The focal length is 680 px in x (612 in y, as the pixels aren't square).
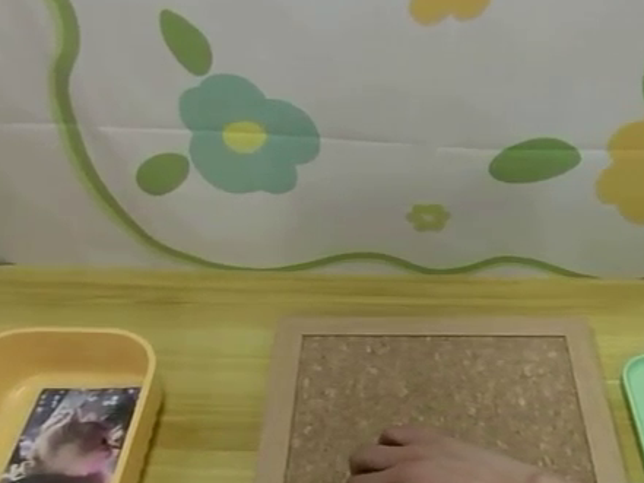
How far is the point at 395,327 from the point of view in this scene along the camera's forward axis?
644 millimetres

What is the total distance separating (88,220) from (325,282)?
0.803 ft

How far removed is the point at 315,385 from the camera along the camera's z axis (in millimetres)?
600

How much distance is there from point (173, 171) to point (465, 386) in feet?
1.125

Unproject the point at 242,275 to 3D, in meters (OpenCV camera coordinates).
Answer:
(-0.082, 0.040, 0.730)

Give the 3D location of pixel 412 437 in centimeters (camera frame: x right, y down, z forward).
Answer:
(6.3, 15.3, 46.1)

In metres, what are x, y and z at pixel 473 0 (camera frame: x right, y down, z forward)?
(0.109, -0.188, 0.511)

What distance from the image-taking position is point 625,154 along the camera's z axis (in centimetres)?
57.8

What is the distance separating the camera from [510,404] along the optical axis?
564 millimetres

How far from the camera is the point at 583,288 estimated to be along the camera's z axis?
670 millimetres

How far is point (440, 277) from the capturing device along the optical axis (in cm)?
70.6

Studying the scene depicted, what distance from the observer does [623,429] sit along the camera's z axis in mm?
540

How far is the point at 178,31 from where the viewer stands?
1.875 ft

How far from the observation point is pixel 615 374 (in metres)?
0.584
